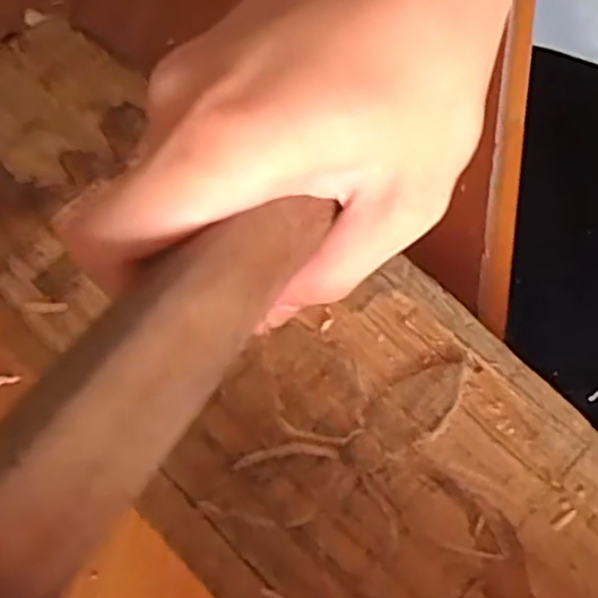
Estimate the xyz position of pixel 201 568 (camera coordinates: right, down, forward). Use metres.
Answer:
(-0.027, 0.077, 0.221)

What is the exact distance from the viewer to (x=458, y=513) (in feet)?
0.706

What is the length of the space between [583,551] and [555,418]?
0.038 metres

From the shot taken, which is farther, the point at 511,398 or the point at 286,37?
the point at 511,398

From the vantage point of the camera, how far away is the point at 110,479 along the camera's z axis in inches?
6.05

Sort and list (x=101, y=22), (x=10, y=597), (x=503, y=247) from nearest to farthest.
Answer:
1. (x=10, y=597)
2. (x=503, y=247)
3. (x=101, y=22)

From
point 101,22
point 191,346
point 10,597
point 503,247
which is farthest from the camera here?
point 101,22

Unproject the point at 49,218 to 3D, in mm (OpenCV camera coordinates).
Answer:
(-86, -29, 265)

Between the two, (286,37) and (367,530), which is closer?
(286,37)

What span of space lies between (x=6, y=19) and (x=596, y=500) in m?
0.322

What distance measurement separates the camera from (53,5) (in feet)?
1.135

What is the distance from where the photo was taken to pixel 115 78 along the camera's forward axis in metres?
0.279

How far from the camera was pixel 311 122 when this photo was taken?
0.565ft

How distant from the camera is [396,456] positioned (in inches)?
8.79

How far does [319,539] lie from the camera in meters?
0.218

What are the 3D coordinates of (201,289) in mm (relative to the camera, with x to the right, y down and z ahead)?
(-22, -3, 173)

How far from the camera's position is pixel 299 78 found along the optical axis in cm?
17.2

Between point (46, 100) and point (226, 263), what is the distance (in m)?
0.143

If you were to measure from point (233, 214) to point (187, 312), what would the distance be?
0.028 m

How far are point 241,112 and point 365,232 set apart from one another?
50 millimetres

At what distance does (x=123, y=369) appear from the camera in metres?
0.158

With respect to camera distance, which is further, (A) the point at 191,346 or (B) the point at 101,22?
(B) the point at 101,22

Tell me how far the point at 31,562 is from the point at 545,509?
0.458 feet
